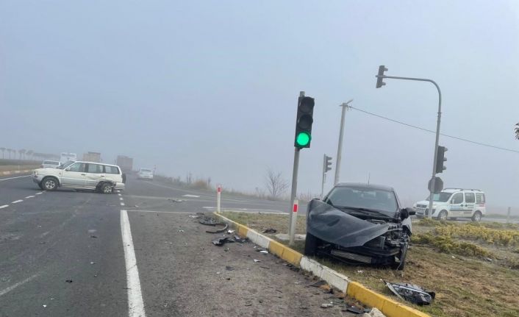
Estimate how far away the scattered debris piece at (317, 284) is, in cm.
660.5
